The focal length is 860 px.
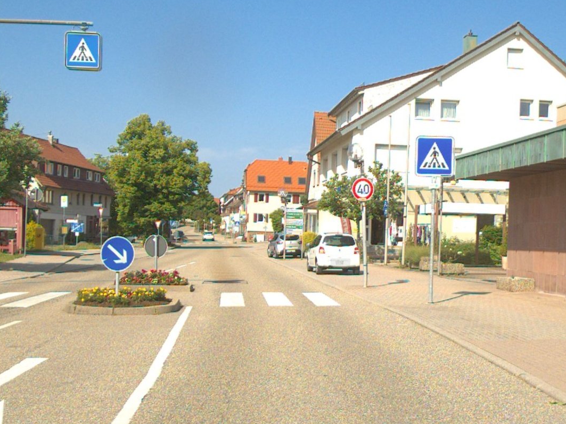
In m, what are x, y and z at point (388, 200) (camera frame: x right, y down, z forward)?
(5.06, -0.51, 40.68)

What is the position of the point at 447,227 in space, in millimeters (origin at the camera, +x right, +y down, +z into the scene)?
(9110, 808, 47135)

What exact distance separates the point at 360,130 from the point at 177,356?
3711cm

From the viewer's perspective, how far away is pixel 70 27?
67.9 ft

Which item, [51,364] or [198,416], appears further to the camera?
[51,364]

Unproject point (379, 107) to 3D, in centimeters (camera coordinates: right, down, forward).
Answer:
(527, -544, 4663)

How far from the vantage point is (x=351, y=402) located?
7661 millimetres

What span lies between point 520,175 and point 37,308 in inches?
504

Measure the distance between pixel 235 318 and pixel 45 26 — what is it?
9.37 meters

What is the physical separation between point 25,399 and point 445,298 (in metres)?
12.9

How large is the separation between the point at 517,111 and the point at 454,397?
42.0 meters

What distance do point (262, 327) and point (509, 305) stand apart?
621cm

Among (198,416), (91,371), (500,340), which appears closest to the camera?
(198,416)

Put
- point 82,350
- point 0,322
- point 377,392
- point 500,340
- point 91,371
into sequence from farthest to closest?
point 0,322
point 500,340
point 82,350
point 91,371
point 377,392

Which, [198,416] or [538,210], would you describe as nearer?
[198,416]

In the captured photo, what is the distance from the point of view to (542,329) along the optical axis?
42.5 ft

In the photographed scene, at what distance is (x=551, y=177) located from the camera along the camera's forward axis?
20965 millimetres

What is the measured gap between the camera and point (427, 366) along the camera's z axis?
31.7 ft

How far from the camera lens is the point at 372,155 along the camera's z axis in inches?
1845

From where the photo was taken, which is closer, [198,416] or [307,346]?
[198,416]

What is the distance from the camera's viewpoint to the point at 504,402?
7.71 meters

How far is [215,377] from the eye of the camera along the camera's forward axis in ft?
29.4

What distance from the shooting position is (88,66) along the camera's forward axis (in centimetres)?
2075
